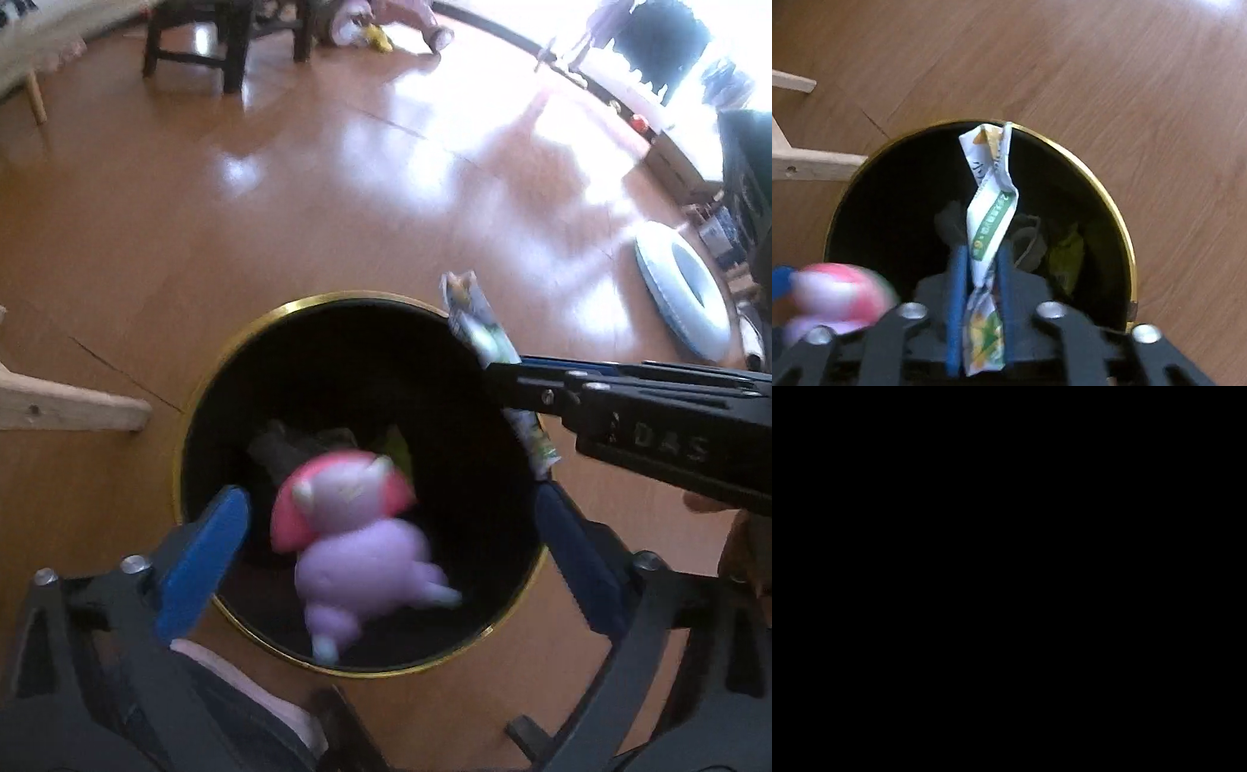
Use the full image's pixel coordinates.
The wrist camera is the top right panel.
[request] Compare pixel (976, 240) with pixel (844, 45): which one is closer to the camera?
A. pixel (844, 45)
B. pixel (976, 240)
[reply] B
[request] Report the depth value at pixel (918, 71).
A. 35.5 in
B. 22.3 in
C. 8.8 in
D. 14.0 in
[reply] B
[request] If you measured straight from pixel (918, 71) to pixel (976, 240) with a ruler, what would you get?
A. 36.3 in
B. 21.8 in
[reply] B
